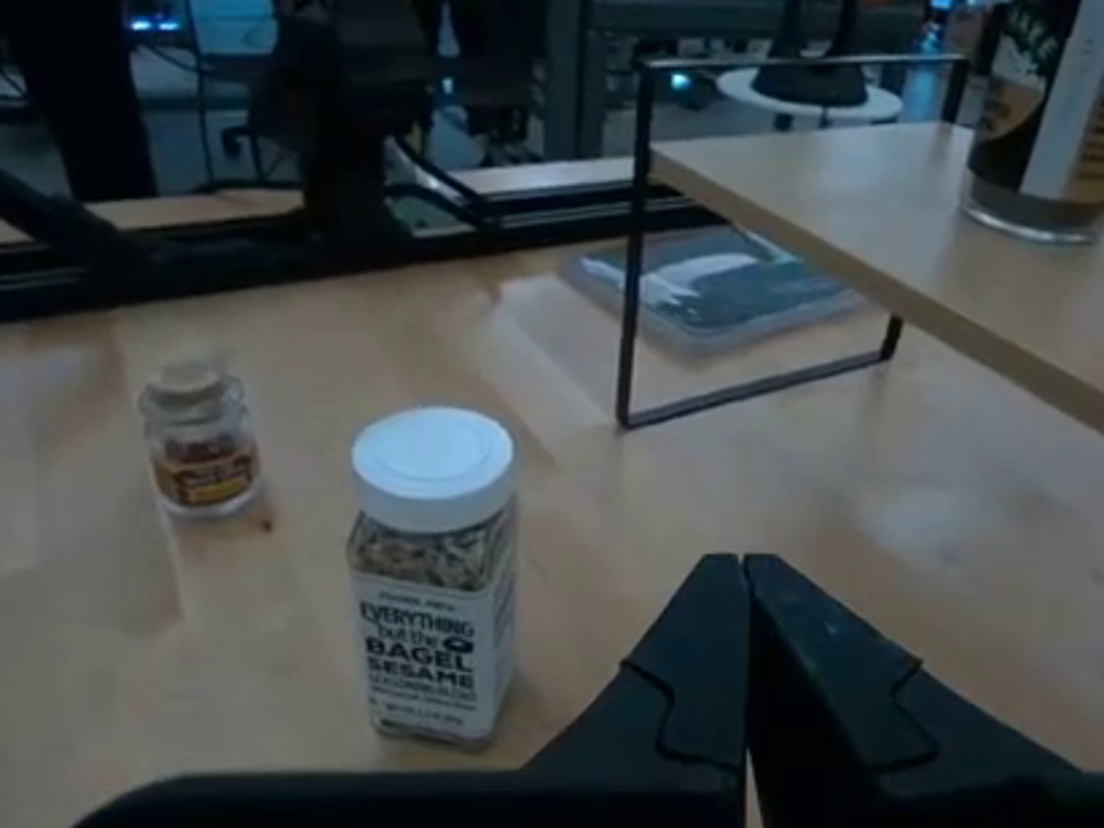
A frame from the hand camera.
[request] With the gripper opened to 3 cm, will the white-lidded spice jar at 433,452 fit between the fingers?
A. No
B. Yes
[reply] A. No
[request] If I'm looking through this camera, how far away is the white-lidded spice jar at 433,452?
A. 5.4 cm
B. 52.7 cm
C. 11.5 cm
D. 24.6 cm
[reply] D. 24.6 cm
